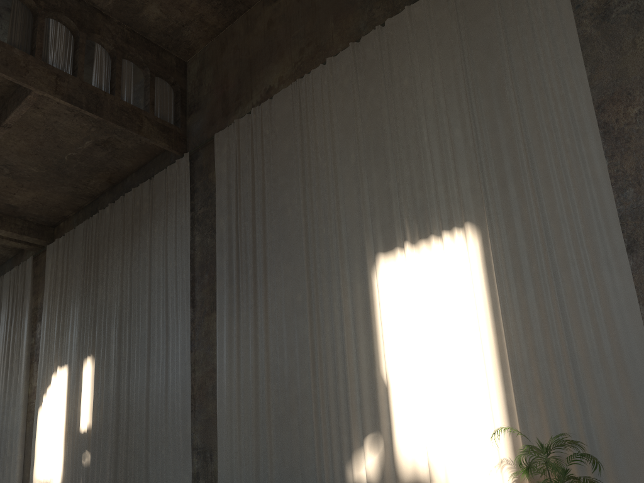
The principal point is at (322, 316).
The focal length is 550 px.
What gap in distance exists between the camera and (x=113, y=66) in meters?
12.8

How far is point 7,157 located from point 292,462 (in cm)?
1115

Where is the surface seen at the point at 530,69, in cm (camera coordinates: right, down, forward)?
(295, -349, 782)

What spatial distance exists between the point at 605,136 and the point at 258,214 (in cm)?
651

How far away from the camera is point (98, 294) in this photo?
15.2 meters

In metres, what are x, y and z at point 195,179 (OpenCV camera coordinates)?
(-3.05, -3.29, 13.32)

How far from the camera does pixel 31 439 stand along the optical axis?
17.0 metres

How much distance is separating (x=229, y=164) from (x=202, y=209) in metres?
1.33

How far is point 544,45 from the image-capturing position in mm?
7754

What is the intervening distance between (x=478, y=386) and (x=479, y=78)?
4.63 metres

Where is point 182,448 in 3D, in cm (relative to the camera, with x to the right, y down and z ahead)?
(-296, 280, 1170)

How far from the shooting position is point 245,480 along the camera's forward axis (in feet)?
33.6

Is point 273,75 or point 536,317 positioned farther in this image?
point 273,75

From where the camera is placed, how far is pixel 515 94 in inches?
310

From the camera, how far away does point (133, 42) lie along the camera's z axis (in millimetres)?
13250

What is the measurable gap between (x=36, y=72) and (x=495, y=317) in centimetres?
1017

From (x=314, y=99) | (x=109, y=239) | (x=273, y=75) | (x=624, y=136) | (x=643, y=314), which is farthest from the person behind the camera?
(x=109, y=239)

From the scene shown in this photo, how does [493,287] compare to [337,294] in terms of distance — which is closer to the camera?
[493,287]

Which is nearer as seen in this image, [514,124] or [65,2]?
[514,124]

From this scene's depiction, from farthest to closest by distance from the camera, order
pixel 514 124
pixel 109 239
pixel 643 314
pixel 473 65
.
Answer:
pixel 109 239 → pixel 473 65 → pixel 514 124 → pixel 643 314

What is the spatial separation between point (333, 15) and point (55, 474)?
13578mm

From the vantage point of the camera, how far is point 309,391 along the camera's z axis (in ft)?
31.7

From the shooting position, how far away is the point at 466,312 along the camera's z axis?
7.87 m
